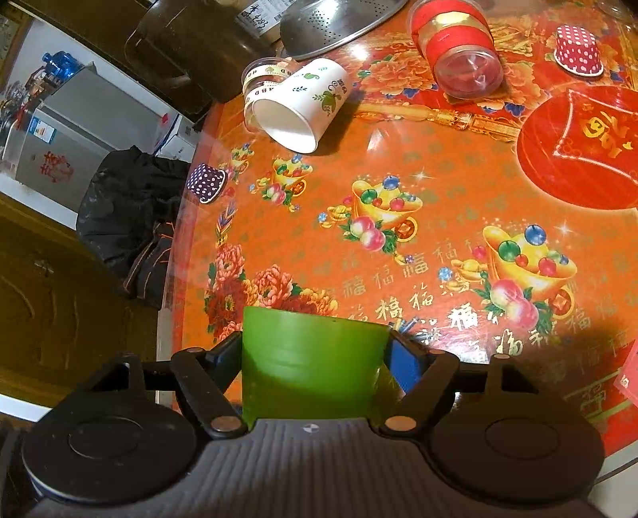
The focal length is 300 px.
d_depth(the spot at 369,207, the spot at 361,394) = 100 mm.
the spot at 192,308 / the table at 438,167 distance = 265 mm.
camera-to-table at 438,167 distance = 184 mm.
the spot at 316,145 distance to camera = 244 mm.
